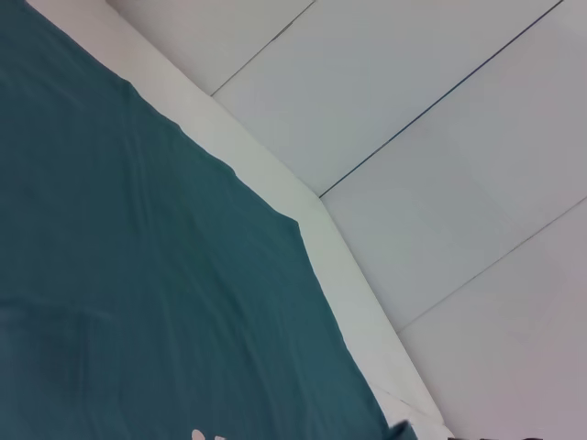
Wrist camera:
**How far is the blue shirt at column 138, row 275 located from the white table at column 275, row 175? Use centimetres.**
about 64.4 cm

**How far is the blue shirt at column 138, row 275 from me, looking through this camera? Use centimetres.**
about 41.6 cm

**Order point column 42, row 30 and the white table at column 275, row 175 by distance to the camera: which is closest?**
point column 42, row 30

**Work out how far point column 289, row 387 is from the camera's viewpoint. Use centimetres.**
about 50.1 cm

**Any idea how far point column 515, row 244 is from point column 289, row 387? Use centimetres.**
about 62.5 cm

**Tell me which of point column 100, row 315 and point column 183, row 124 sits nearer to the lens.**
point column 100, row 315

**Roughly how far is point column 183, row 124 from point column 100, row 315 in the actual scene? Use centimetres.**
about 46.7 cm

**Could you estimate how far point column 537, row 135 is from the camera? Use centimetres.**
about 102.7 cm

